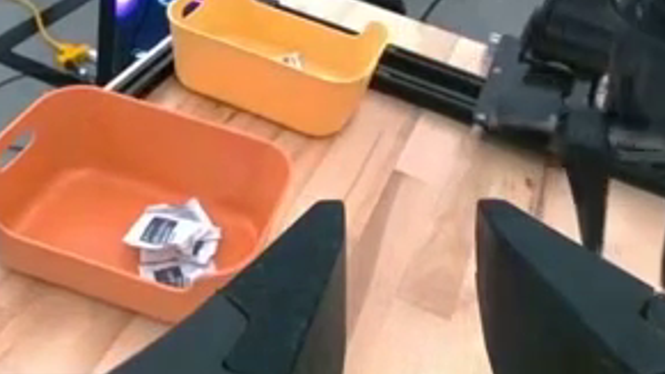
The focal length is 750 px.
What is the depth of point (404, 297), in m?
0.582
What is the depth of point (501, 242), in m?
0.091
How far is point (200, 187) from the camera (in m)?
0.605
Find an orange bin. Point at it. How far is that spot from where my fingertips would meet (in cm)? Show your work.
Where the fingertips would meet: pixel (416, 239), depth: about 11.0 cm
Orange bin: pixel (120, 157), depth: about 60.6 cm
Ahead = object depth - fingertip depth = 60.6 - 11.0 = 49.6 cm
Right of the fingertips: about -19.6 cm
Down from the fingertips: about 2.0 cm
Distance = sqrt(ahead^2 + right^2 + down^2) = sqrt(49.6^2 + (-19.6)^2 + 2.0^2) = 53.4 cm
